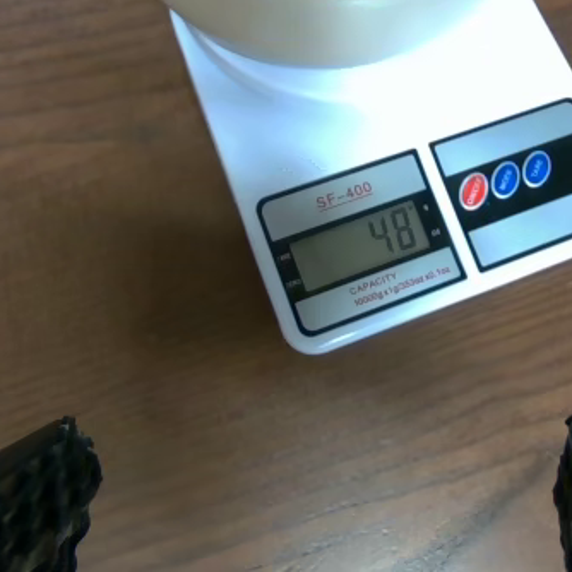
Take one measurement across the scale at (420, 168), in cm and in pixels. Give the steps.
Real size ≈ 15.1 cm
Edges: (232, 190), (569, 66)
Size in pixels = √((569 − 232)² + (190 − 66)²) = 359 px
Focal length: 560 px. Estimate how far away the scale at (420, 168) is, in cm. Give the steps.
Depth = focal length × real size ÷ size in pixels = 560 × 15.1 ÷ 359 = 23.6 cm
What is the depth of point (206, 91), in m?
0.220
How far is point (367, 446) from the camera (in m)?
0.212
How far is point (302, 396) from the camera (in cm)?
21.6
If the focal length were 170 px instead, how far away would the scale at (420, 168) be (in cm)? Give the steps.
Depth = focal length × real size ÷ size in pixels = 170 × 15.1 ÷ 359 = 7.2 cm
